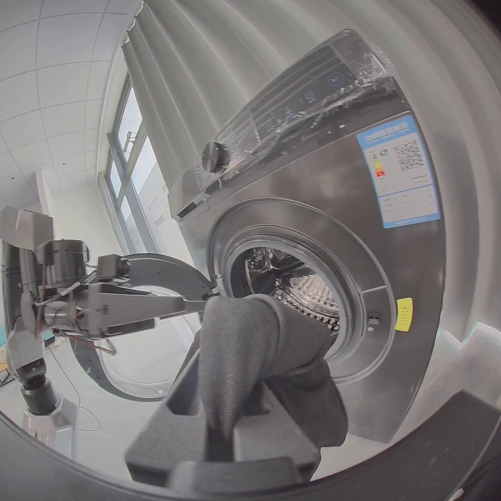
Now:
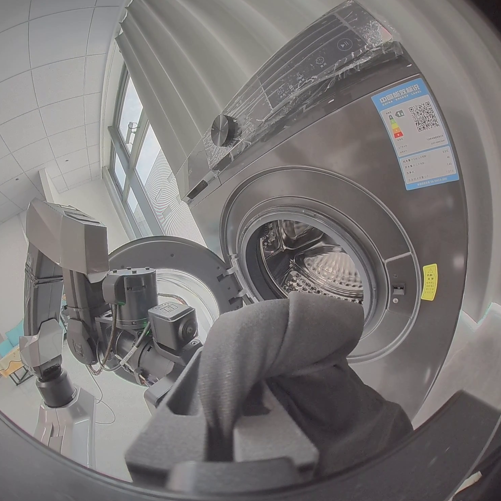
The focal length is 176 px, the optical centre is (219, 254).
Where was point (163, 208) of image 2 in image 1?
[156, 218]
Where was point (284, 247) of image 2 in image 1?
[271, 266]
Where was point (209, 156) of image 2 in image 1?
[199, 179]
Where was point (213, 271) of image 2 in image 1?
[198, 290]
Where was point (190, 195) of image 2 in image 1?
[180, 214]
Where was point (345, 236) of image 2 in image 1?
[323, 267]
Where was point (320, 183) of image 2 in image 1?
[301, 216]
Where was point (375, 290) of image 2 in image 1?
[350, 318]
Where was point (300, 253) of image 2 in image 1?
[287, 273]
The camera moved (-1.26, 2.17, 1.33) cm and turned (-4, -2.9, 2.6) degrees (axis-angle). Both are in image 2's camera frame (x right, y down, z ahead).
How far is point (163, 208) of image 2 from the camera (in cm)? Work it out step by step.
Match in image 1: (156, 218)
Lens distortion: small
With the camera's turn undone = (156, 218) rotated by (4, 2.9, -2.6) degrees = (163, 208)
Disparity in x = 163 - 163 = 0 px, too small to triangulate
Estimated depth ≈ 231.1 cm
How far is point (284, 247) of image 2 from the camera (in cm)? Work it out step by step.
Match in image 1: (271, 266)
Lens distortion: small
With the camera's turn undone = (271, 266) rotated by (4, 2.9, -2.6) degrees = (281, 251)
Disparity in y = 251 - 247 = 4 px, too small to triangulate
Estimated depth ≈ 70.6 cm
